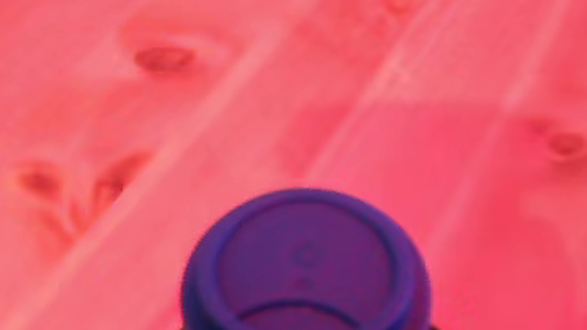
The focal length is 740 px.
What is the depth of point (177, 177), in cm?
24.7
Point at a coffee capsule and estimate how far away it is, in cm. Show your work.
Position in the image: (304, 291)
Opposite edges: (180, 299), (429, 299)
Apparent size = 429 − 180 = 249 px
Physical size ≈ 3.5 cm
Depth = focal length × physical size ÷ apparent size = 740 × 3.5 ÷ 249 = 10.4 cm
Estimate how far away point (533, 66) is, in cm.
29.8
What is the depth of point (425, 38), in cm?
30.0
